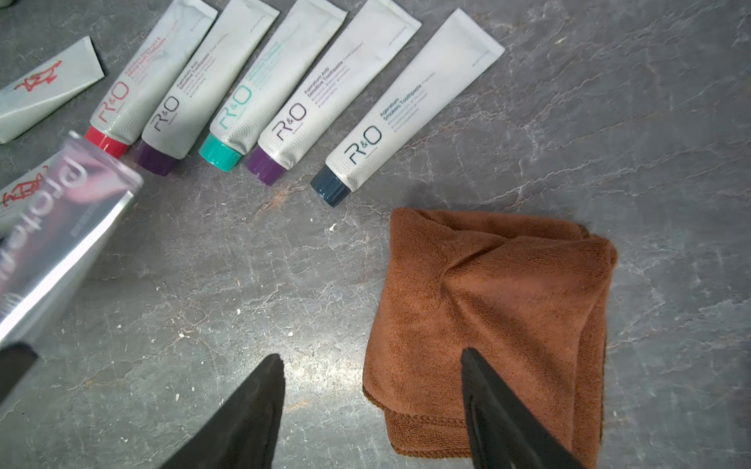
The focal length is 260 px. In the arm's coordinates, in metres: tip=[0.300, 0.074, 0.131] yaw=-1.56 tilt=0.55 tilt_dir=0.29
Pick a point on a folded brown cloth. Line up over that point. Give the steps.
Folded brown cloth: pixel (508, 292)
Going straight down, the gripper lands at: (392, 314)
Error right in the picture ≈ 0.076 m
Error up in the picture ≈ 0.018 m
Picture right, in the arm's axes = (cos(yaw), sin(yaw)) = (cos(-1.56), sin(-1.56)) = (0.011, -1.000)
Picture up, in the arm's axes = (-sin(yaw), cos(yaw)) = (1.000, 0.011)
Move = error right × picture right + error up × picture up = 0.076 × (0.011, -1.000) + 0.018 × (1.000, 0.011) = (0.019, -0.076) m
Target = tip + move = (0.300, 0.074) + (0.019, -0.076) = (0.319, -0.002) m
Distance to move = √(0.019² + (-0.076)²) = 0.078 m
Already lined up (within 0.02 m)? 0.078 ≥ 0.02, so no
